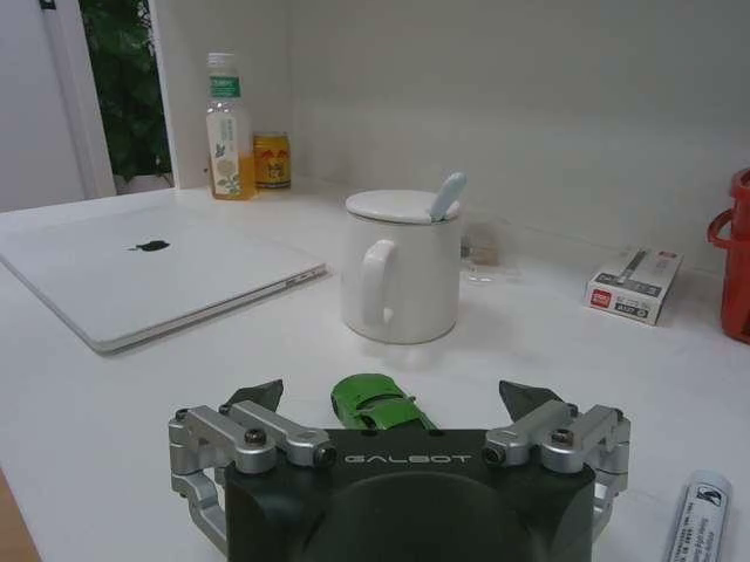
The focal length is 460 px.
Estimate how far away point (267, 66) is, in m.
0.797
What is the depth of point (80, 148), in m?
1.872
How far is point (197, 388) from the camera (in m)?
0.279
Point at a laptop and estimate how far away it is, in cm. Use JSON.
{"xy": [125, 278], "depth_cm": 40.3}
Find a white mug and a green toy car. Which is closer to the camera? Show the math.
White mug: pixel (402, 256), depth ≈ 30.5 cm
Green toy car: pixel (368, 401), depth ≈ 24.5 cm
Depths: 24.5 < 30.5
Closer: green toy car
